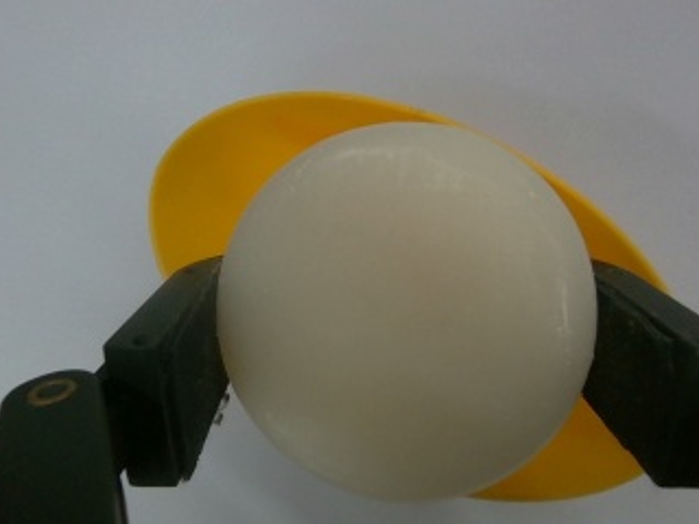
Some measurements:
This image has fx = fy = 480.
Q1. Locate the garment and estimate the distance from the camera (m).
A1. I can't spot any garment.

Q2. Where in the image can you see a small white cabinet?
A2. No small white cabinet in view, so I can't say.

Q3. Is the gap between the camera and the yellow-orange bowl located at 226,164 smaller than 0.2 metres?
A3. Yep

